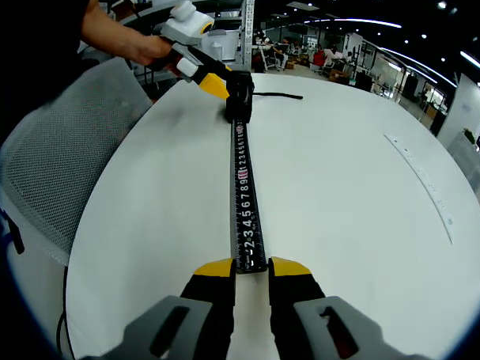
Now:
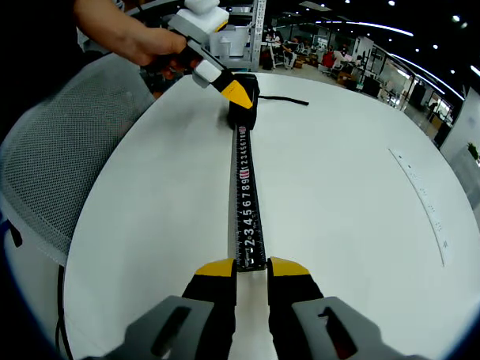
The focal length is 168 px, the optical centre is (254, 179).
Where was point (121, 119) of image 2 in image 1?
[120, 124]
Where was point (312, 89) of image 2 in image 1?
[306, 85]
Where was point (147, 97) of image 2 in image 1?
[145, 102]
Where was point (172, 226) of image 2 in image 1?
[176, 218]
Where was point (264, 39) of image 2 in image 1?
[254, 43]
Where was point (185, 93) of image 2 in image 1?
[181, 96]
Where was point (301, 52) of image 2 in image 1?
[292, 53]
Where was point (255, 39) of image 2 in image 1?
[245, 42]
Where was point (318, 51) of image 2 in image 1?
[308, 51]
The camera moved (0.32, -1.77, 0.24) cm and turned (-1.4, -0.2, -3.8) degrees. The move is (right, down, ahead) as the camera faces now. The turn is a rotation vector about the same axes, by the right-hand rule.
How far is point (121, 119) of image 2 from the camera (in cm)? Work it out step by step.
Match in image 1: (120, 124)
Lens distortion: too large to triangulate
Estimated depth: about 26.1 cm
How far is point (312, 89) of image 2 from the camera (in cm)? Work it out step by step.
Match in image 1: (306, 85)
Lens distortion: too large to triangulate
Estimated depth: about 47.3 cm
